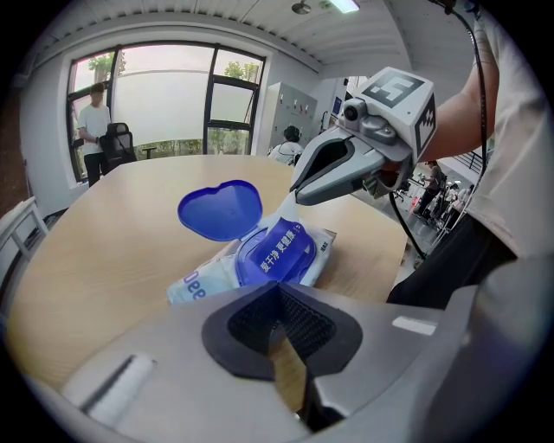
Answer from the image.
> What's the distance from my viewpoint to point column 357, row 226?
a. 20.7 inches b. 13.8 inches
b
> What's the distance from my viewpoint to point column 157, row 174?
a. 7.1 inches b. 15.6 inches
b
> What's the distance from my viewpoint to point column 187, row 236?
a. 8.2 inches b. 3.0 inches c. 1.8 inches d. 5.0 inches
a
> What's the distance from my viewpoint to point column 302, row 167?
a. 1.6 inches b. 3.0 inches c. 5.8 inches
c
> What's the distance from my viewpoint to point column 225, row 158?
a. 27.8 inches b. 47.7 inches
a
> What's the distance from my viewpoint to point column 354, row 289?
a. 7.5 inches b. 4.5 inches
a
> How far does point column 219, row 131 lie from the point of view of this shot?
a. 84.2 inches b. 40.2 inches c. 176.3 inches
a
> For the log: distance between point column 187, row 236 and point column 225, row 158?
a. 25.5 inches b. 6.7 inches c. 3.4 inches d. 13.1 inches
a
